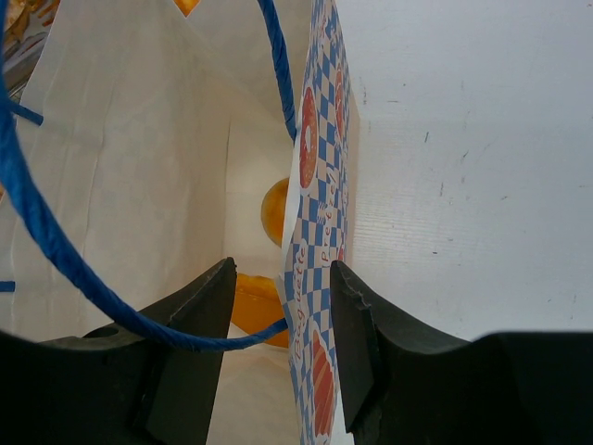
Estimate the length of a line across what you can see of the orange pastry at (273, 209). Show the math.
Actual size ≈ 5.9 cm
Edge pixels: (270, 238), (276, 183)
Apparent size = √((276 - 270)² + (238 - 183)²) = 55 px
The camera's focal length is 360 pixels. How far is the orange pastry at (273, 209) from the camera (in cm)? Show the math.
Depth = focal length · actual size / apparent size = 360 · 5.9 / 55 = 38.6 cm
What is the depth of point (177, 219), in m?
0.296
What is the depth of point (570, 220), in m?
0.371
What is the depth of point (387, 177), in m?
0.402
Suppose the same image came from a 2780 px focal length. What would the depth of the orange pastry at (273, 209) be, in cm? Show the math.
Depth = focal length · actual size / apparent size = 2780 · 5.9 / 55 = 298.2 cm
